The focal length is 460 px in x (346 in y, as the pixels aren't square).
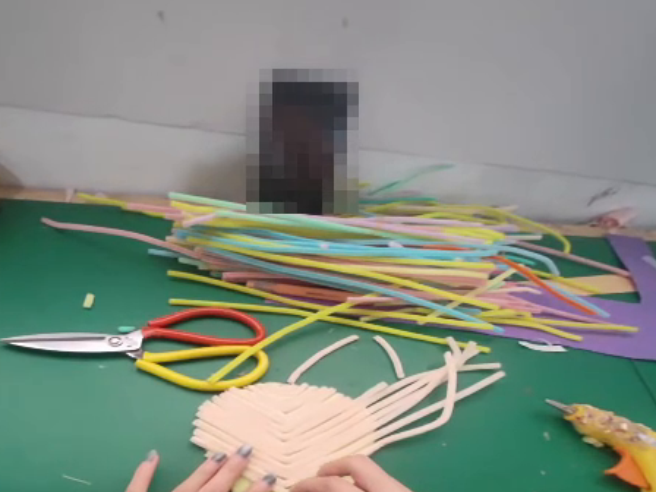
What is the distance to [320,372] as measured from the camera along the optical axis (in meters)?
0.358

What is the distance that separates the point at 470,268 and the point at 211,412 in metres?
0.294

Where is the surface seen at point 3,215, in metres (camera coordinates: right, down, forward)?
(-0.319, -0.043, 0.447)

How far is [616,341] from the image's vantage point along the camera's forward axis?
1.568ft

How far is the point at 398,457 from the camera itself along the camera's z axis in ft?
1.015

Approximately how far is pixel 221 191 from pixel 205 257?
6.10 inches

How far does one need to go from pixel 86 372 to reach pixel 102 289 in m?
0.111

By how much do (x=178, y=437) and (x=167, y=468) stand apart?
29 mm

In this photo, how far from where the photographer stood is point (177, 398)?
12.00 inches

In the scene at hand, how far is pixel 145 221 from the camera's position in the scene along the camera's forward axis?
18.48 inches

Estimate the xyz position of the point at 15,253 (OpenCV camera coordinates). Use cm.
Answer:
(-28.7, 0.4, 40.7)

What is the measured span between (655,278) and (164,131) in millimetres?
580

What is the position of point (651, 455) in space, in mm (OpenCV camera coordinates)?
(251, 212, 346)

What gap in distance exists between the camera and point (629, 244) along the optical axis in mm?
650

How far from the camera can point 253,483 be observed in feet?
0.857

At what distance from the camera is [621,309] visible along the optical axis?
0.526 m

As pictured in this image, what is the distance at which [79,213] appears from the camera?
47.2cm
